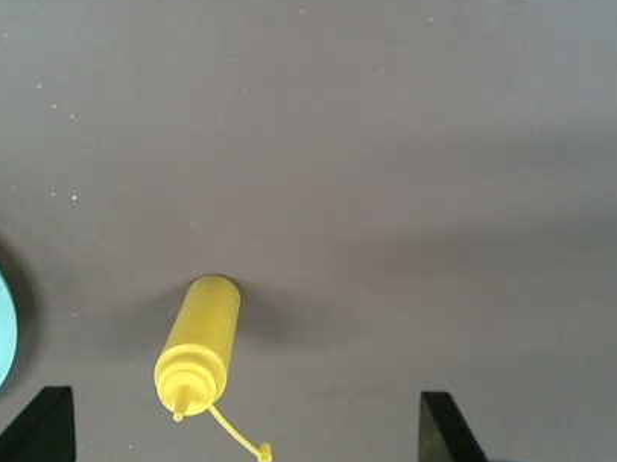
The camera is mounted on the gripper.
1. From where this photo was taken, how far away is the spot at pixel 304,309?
about 52.3cm
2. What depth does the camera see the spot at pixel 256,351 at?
about 53.4cm
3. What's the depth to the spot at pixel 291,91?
about 46.9cm
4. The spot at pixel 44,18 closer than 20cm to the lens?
no
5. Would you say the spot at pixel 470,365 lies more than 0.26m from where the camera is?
yes
